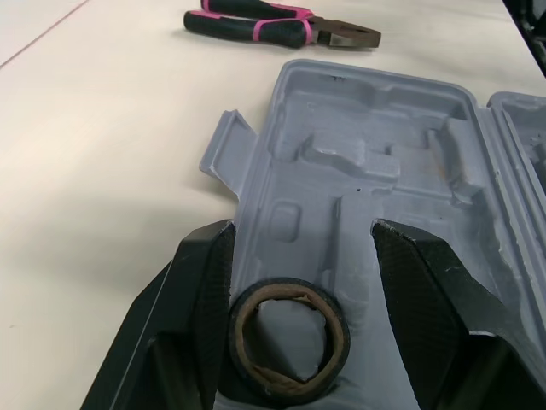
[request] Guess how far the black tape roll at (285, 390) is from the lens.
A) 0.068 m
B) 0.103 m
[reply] B) 0.103 m
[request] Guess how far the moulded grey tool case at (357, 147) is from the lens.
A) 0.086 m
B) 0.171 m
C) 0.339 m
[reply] B) 0.171 m
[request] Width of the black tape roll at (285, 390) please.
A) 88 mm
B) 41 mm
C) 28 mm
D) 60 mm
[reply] B) 41 mm
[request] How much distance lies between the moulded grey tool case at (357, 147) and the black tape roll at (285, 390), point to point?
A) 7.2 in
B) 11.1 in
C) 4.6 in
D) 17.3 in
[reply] C) 4.6 in
